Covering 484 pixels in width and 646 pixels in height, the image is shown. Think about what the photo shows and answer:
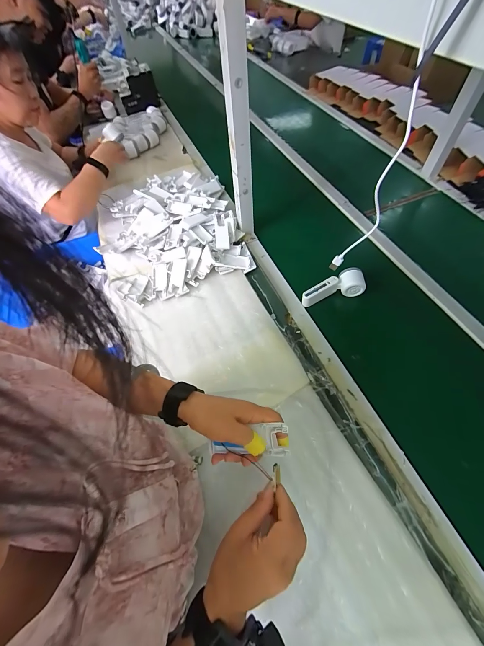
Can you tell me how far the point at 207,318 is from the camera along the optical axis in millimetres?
677

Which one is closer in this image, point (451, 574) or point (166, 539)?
point (166, 539)

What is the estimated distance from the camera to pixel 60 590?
0.513ft

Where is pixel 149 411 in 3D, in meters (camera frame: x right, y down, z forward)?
(-0.118, 0.112, 0.344)

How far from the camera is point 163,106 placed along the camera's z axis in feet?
4.269

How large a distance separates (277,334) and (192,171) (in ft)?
2.495

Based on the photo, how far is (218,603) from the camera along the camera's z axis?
0.259 m

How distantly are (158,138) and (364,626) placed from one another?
5.264ft

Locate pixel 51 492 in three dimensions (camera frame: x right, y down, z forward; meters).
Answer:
(-0.135, 0.120, 0.192)

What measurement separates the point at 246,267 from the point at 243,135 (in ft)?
0.995

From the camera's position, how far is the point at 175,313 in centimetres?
68.9

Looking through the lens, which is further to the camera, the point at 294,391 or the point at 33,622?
the point at 294,391

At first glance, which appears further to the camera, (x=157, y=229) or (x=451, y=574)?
(x=157, y=229)

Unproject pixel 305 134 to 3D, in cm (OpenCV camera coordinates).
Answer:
(34.9, -103.6, 148.3)

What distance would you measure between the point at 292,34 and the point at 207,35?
65.0 cm

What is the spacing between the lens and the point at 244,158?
0.649m

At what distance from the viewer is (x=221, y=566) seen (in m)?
0.268

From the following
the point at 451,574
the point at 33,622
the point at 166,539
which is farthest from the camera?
the point at 451,574

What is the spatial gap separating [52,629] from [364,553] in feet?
1.455

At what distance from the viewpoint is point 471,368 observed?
572 mm

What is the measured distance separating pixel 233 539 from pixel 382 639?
0.311 m

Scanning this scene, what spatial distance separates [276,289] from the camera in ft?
2.355

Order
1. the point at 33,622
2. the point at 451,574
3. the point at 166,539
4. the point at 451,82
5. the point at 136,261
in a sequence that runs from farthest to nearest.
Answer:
the point at 451,82 > the point at 136,261 > the point at 451,574 > the point at 166,539 > the point at 33,622
